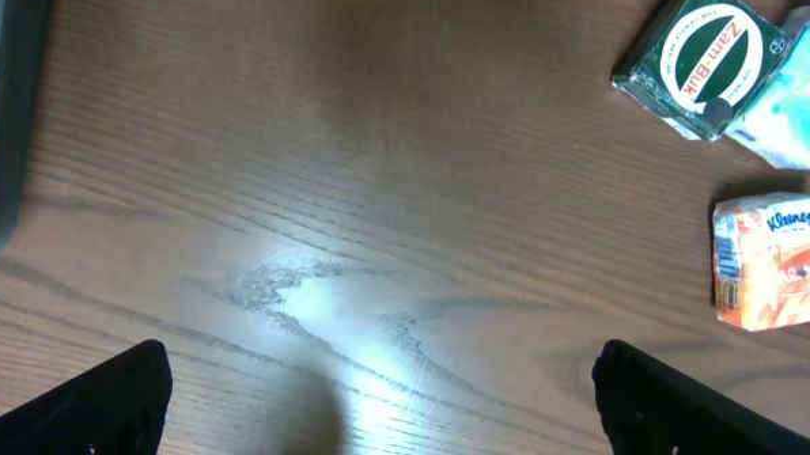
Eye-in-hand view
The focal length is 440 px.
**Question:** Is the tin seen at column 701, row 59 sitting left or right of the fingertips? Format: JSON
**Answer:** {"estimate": "right"}

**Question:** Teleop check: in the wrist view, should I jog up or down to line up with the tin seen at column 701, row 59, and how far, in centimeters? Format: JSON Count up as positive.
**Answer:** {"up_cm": 4.3}

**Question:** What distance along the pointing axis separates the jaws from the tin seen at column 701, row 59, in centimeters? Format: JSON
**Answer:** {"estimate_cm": 17.3}

